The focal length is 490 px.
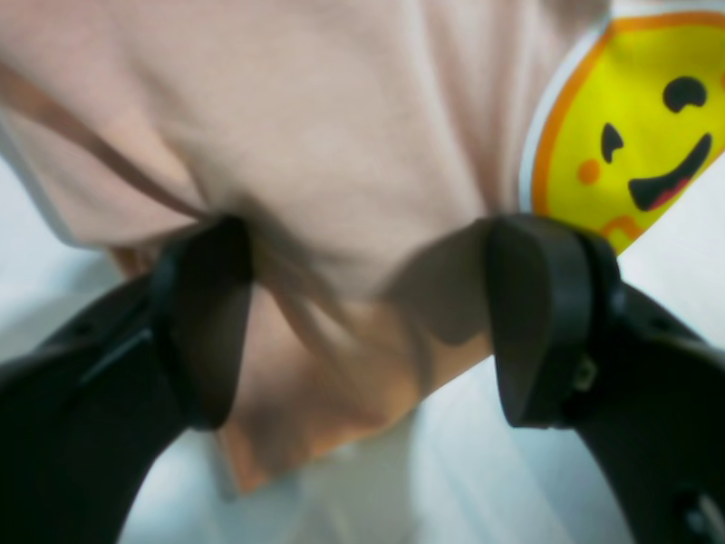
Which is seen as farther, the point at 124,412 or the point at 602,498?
the point at 602,498

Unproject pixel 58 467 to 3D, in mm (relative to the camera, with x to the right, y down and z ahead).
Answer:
(-41, 26, 67)

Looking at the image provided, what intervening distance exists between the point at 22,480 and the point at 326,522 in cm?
8.1

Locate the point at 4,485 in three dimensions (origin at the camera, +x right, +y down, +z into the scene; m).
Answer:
(-0.043, 0.026, 0.060)

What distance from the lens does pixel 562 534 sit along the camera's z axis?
141mm

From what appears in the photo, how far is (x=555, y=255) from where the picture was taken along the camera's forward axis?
0.249ft

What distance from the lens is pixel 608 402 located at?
77 millimetres

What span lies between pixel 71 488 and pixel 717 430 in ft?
0.284

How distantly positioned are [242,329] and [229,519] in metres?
0.051

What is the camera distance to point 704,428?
6.2cm

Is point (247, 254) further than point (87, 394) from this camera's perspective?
Yes

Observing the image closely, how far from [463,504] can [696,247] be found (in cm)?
10.8

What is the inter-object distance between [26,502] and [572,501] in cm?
13.7

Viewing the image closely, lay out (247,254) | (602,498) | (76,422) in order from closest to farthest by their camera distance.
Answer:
(76,422)
(247,254)
(602,498)

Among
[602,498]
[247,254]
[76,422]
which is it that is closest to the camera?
[76,422]

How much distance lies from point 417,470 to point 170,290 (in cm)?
8.6

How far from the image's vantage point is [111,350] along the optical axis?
7.4 cm

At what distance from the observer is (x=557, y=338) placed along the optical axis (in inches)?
2.89

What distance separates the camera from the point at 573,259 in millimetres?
75

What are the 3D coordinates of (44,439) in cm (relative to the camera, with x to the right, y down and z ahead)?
(-4.1, 2.2, 6.5)

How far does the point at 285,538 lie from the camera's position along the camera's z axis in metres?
0.123

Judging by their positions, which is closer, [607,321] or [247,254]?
[607,321]

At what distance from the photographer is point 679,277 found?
0.150 m
